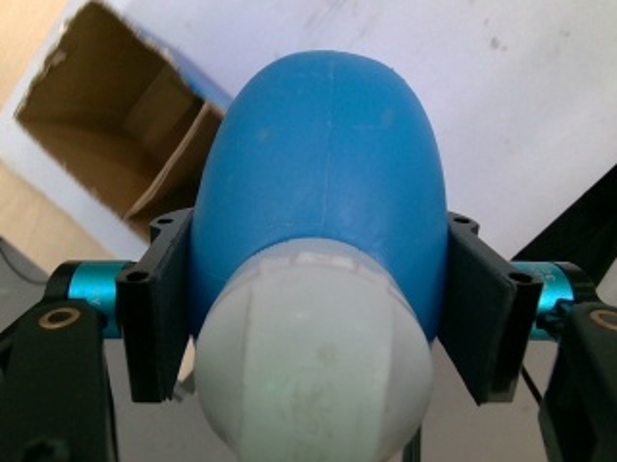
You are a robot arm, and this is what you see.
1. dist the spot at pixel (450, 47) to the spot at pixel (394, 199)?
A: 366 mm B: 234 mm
A
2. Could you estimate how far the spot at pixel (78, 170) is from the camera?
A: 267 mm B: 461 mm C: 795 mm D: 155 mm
A
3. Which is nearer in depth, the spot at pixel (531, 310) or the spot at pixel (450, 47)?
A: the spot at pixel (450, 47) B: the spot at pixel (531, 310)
B
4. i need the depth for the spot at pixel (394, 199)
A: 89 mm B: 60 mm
A
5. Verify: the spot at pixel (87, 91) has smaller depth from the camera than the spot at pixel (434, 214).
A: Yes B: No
B
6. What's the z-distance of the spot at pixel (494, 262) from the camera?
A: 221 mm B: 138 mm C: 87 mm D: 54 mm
C
